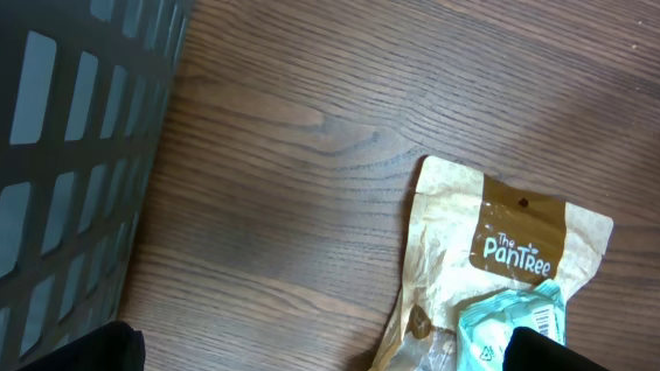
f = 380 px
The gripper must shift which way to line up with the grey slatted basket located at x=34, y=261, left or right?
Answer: left
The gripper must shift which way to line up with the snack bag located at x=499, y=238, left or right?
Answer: right
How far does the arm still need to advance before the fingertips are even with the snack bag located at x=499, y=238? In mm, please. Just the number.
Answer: 145
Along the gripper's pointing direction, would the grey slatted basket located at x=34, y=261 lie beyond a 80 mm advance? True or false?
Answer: False
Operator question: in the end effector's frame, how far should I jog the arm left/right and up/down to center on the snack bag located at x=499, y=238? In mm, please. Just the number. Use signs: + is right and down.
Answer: [119, 54]
